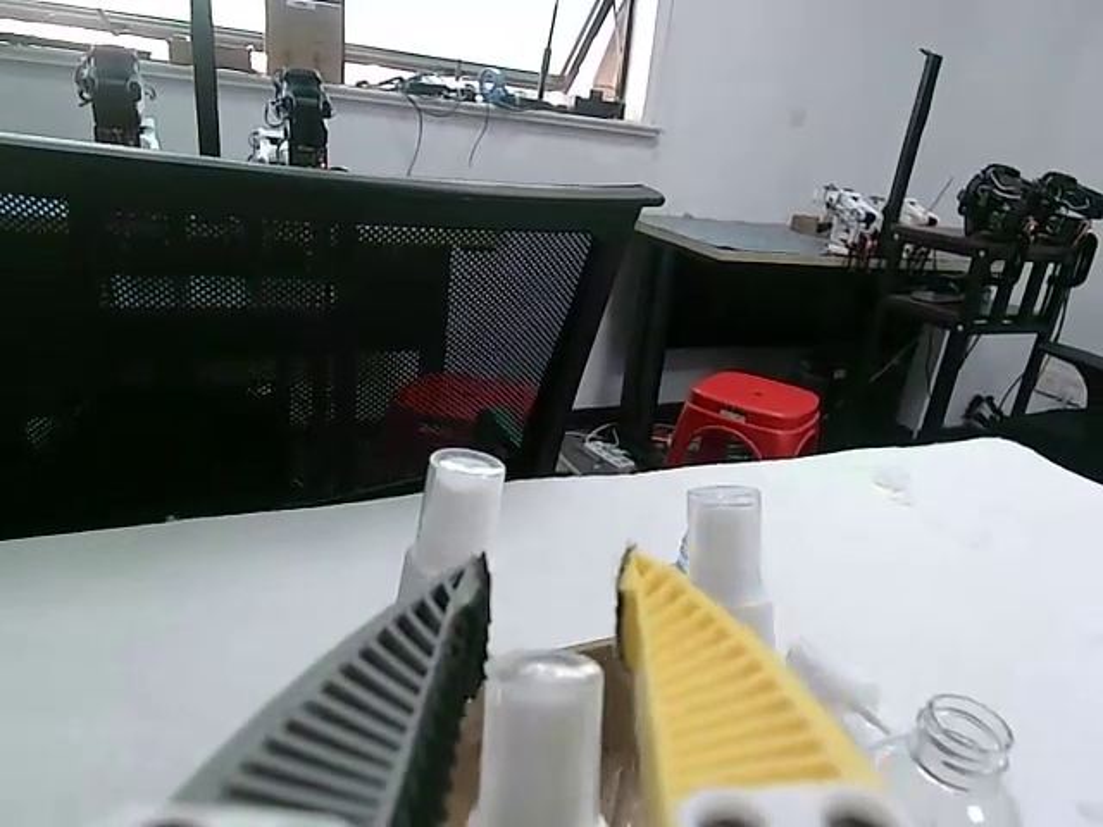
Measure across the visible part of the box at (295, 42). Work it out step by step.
Real size ≈ 17.6 cm
Edges: (266, 42), (343, 42)
Apparent size = 343 - 266 = 77 px
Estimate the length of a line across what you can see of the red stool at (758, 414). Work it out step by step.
Real size ≈ 33.5 cm
Edges: (680, 419), (818, 411)
Apparent size = sqrt((818 - 680)^2 + (419 - 411)^2) = 138 px
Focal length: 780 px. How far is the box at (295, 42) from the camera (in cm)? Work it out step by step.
Depth = focal length * real size / apparent size = 780 * 17.6 / 77 = 178.3 cm
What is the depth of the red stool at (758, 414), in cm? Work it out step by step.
Depth = focal length * real size / apparent size = 780 * 33.5 / 138 = 189.3 cm
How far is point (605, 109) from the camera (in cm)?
226.4
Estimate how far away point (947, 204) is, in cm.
263.5
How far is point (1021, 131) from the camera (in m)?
2.530
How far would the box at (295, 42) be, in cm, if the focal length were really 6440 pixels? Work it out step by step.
Depth = focal length * real size / apparent size = 6440 * 17.6 / 77 = 1472.0 cm
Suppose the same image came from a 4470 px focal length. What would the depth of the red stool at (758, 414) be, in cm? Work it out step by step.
Depth = focal length * real size / apparent size = 4470 * 33.5 / 138 = 1085.1 cm
